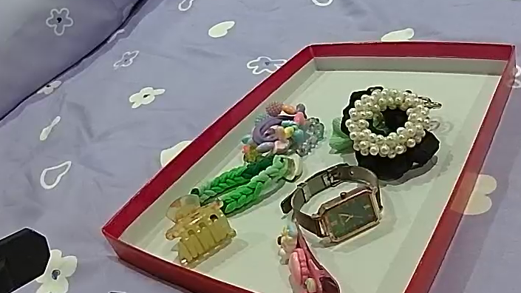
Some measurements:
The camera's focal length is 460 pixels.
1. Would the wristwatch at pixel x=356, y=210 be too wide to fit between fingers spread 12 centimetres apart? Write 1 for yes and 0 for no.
0
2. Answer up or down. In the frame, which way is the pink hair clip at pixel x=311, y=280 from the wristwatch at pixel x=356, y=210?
Down
